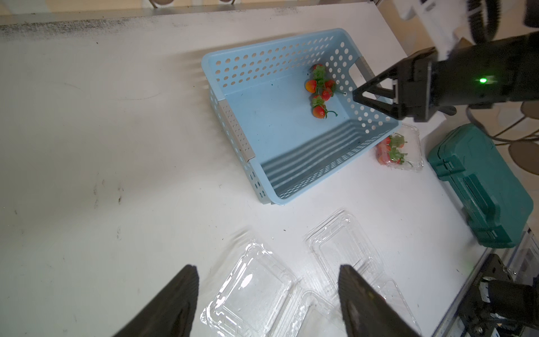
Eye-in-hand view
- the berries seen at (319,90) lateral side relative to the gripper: right
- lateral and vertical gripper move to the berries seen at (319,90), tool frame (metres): 0.107 right and 0.044 up
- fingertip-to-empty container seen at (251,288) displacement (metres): 0.024 left, 0.172 down and 0.101 forward
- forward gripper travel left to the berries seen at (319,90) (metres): 0.360
